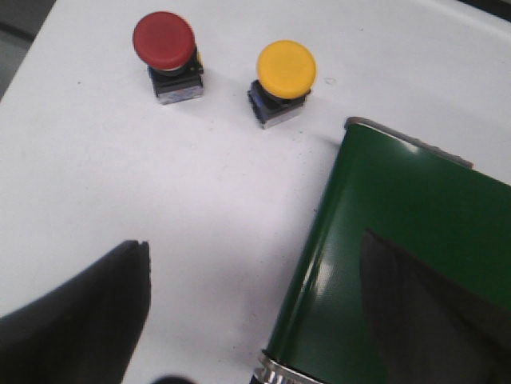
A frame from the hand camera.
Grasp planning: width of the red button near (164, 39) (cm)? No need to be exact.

4 cm.

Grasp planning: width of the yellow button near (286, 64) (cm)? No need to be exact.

4 cm.

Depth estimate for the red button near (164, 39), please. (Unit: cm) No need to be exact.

25 cm.

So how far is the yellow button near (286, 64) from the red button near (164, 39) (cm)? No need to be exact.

8 cm.

